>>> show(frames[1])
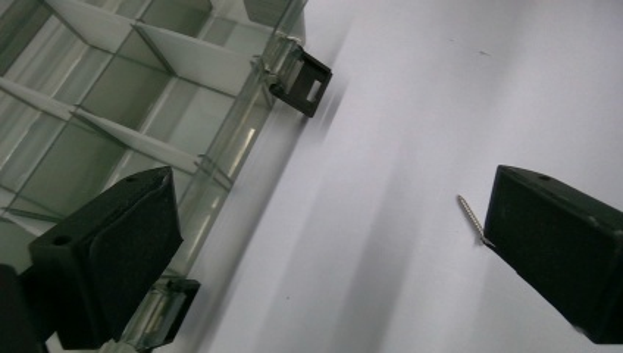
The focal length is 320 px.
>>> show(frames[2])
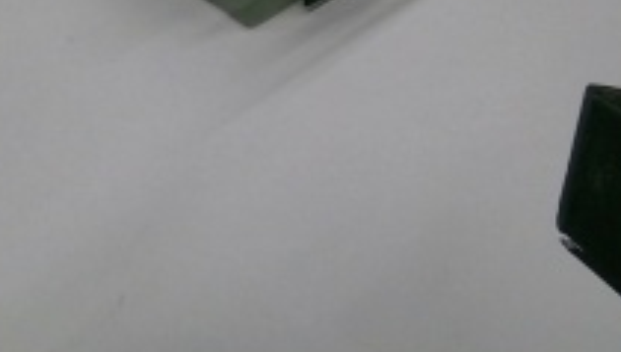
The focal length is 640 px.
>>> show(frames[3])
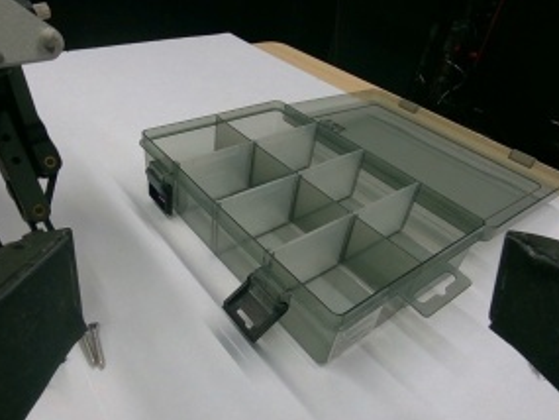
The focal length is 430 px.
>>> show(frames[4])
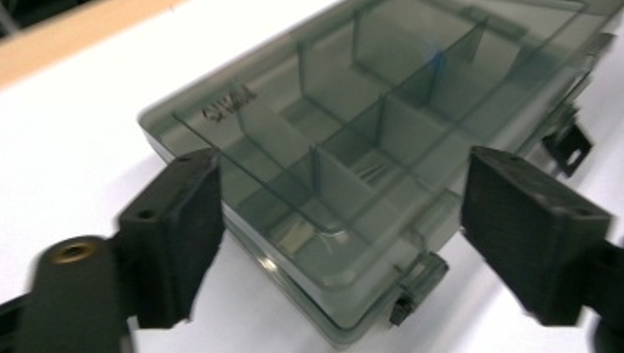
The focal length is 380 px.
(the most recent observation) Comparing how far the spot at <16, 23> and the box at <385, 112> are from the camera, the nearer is the box at <385, 112>.
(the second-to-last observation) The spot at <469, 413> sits 206 millimeters from the camera.
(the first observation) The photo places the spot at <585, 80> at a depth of 167 millimeters.
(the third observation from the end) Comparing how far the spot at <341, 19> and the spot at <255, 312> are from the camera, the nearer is the spot at <255, 312>.
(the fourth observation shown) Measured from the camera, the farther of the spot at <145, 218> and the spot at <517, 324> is the spot at <517, 324>.
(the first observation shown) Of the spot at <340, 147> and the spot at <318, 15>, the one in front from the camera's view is the spot at <340, 147>.
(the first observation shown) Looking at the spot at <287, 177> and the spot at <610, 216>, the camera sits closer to the spot at <610, 216>.
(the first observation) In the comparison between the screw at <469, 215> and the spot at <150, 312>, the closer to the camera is the spot at <150, 312>.
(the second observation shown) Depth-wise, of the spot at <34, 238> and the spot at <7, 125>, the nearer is the spot at <34, 238>.
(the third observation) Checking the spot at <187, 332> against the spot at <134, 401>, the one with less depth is the spot at <134, 401>.
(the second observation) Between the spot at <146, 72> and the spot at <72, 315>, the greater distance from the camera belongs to the spot at <146, 72>.
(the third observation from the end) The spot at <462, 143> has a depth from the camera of 217 millimeters.
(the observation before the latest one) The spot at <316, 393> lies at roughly 202 millimeters from the camera.
